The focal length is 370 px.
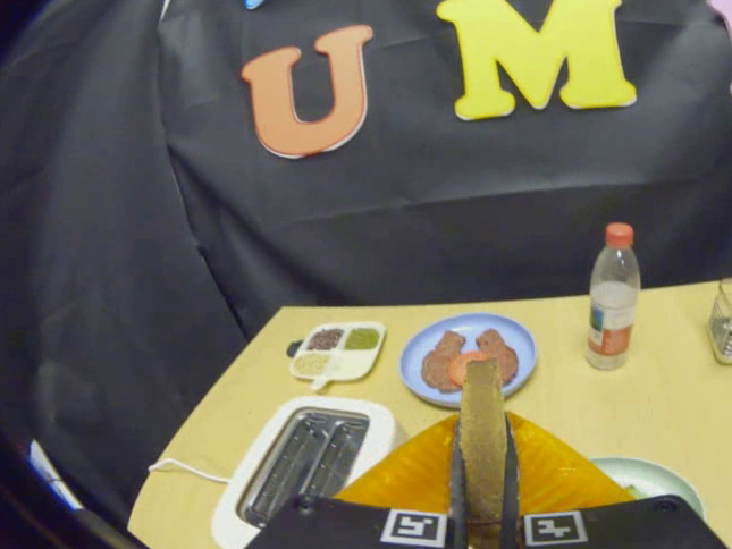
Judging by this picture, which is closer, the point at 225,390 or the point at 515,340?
the point at 515,340

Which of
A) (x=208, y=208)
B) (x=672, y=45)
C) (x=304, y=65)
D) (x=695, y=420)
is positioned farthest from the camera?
(x=208, y=208)

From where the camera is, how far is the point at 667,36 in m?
0.366

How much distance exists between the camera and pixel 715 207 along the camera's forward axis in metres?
0.490

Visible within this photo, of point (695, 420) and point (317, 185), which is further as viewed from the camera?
point (317, 185)

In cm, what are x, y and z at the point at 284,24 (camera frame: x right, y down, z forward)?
(-26.9, -65.4, 66.0)

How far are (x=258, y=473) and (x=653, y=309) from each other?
654 millimetres

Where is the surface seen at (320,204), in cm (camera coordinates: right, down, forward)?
(-11.1, -17.9, 83.0)

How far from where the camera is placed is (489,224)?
719mm

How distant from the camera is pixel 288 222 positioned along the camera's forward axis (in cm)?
87.1

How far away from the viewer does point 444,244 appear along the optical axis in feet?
2.550

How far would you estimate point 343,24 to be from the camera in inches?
24.67

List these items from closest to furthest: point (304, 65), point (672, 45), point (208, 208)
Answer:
point (672, 45) → point (304, 65) → point (208, 208)

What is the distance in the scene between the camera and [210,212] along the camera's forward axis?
0.914 meters

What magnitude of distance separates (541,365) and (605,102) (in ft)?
1.887

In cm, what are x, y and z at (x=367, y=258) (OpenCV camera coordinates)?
(0.2, -4.3, 85.5)

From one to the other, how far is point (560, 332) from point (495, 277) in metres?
0.260

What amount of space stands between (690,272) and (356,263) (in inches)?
31.11

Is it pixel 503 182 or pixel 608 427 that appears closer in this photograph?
pixel 608 427

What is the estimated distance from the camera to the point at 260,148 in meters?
0.814

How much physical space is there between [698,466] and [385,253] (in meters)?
0.751

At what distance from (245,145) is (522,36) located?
67.6cm

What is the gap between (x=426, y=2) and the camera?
54.2 centimetres
